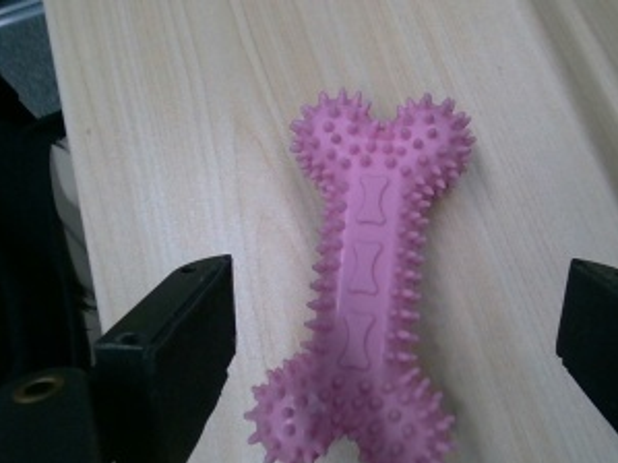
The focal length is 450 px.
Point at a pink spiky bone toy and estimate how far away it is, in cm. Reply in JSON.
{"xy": [348, 389], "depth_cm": 12.2}
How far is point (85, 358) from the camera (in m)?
0.260
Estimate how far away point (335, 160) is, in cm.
13.9
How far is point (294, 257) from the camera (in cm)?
16.2
